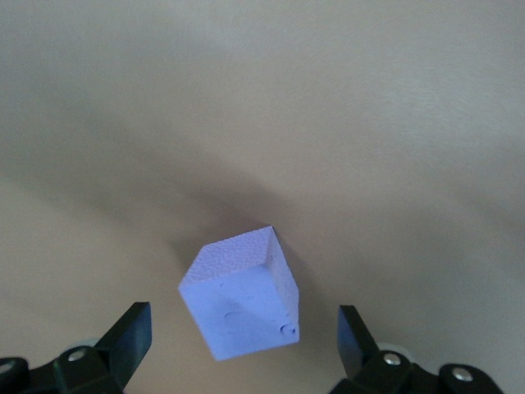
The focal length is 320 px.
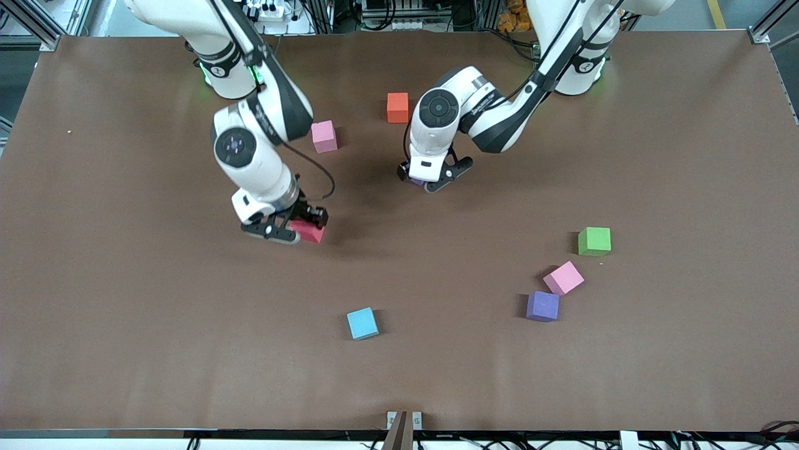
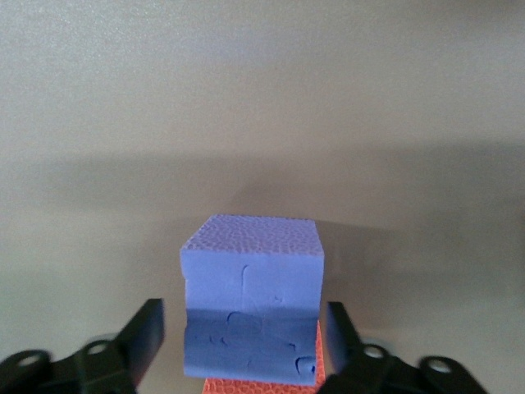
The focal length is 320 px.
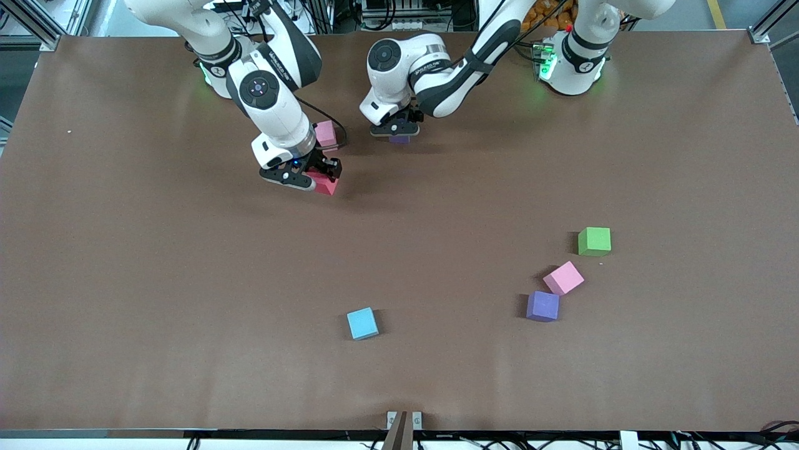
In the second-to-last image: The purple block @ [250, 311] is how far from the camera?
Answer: 12.2 centimetres.
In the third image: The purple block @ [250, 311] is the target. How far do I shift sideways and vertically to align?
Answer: Right: 0.5 centimetres, up: 2.3 centimetres.
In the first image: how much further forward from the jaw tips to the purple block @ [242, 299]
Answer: 2.9 centimetres.
